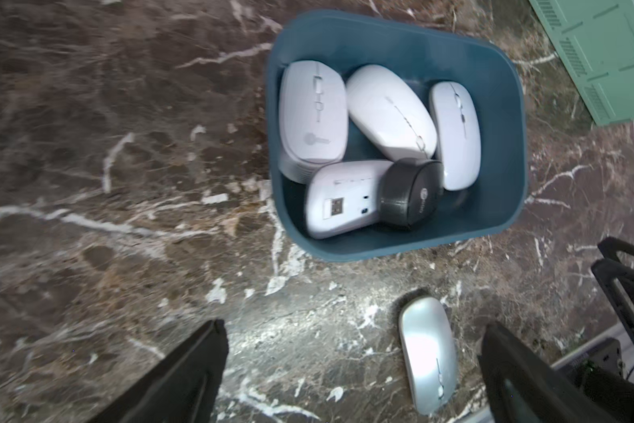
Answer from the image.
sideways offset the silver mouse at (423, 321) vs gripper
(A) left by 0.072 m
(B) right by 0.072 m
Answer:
(B)
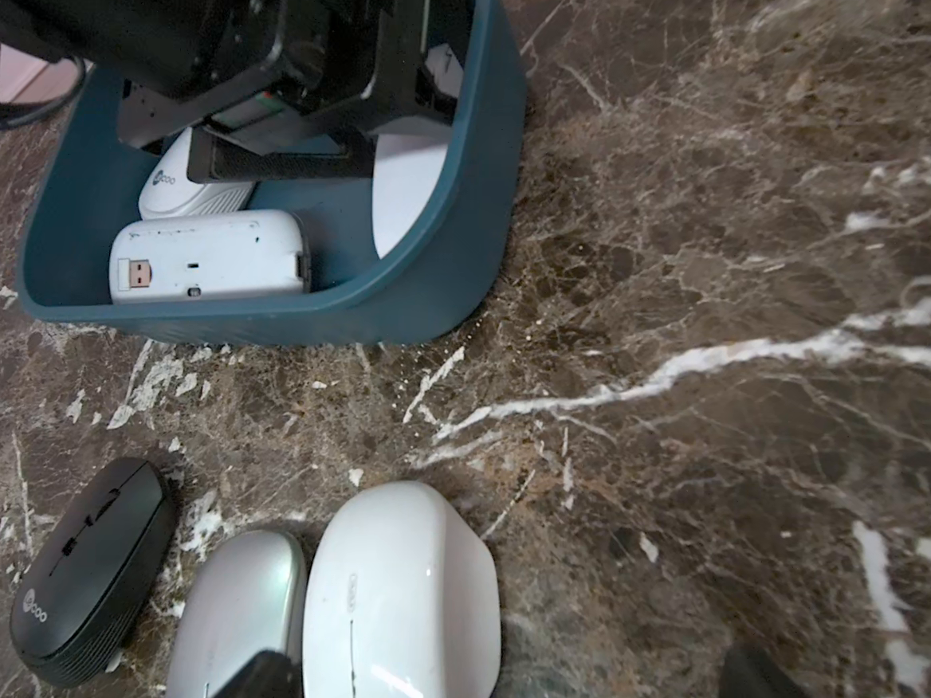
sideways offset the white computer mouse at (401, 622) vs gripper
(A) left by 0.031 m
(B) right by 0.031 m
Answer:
(A)
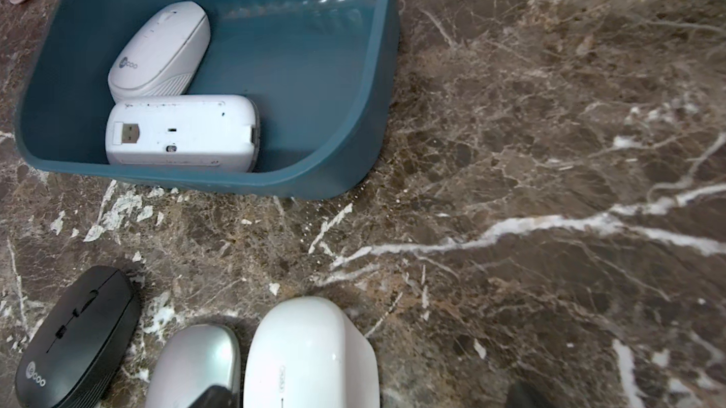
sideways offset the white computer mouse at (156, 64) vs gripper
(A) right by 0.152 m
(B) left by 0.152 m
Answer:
(B)
